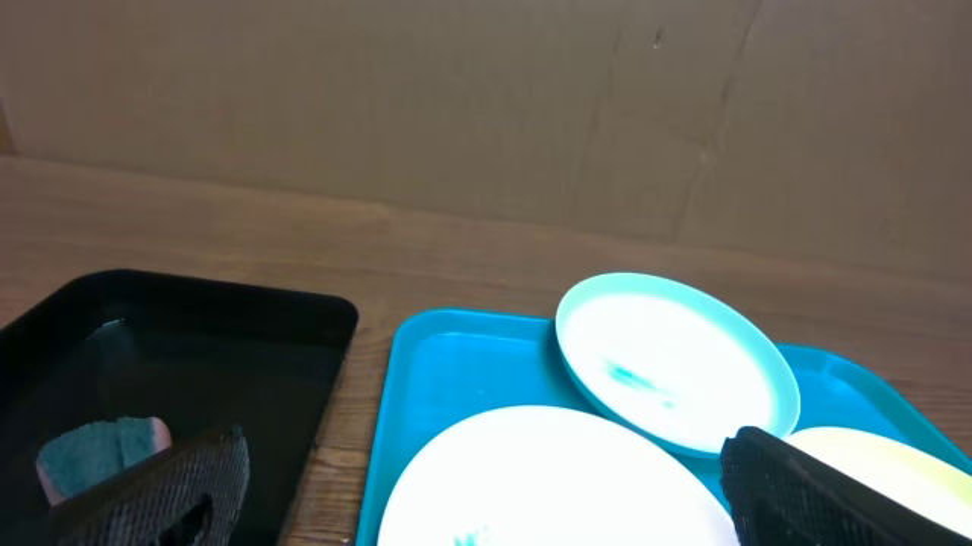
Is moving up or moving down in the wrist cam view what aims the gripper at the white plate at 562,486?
Down.

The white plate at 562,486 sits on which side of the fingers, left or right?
Right.

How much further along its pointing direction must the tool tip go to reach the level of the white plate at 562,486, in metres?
0.134 meters.

